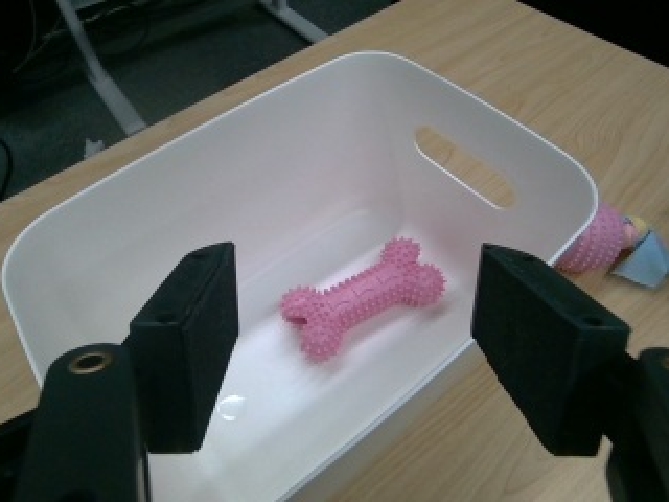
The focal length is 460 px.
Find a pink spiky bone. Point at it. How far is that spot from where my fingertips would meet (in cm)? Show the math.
Where the fingertips would meet: pixel (352, 281), depth ≈ 11.4 cm
Pink spiky bone: pixel (400, 281), depth ≈ 32.8 cm
Forward = object depth - fingertip depth = 32.8 - 11.4 = 21.4 cm
Right of the fingertips ≈ 5.3 cm
Down from the fingertips ≈ 1.4 cm
Total distance = √(forward² + right² + down²) = √(21.4² + 5.3² + 1.4²) = 22.1 cm
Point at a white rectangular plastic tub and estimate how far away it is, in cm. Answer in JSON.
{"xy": [302, 178], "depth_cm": 34.2}
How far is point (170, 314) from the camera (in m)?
0.073
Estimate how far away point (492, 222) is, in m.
0.299
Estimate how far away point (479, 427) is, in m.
0.301
